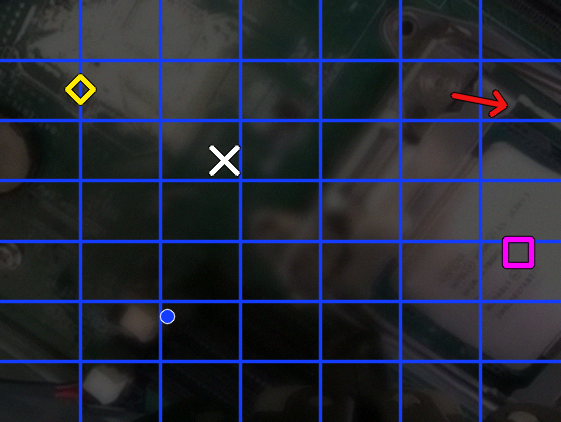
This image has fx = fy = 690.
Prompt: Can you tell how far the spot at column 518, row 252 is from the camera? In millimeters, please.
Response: 147 mm

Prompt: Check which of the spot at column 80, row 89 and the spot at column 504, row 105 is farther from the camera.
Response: the spot at column 80, row 89

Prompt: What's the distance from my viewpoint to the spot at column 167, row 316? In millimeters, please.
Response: 158 mm

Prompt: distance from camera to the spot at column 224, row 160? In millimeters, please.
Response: 161 mm

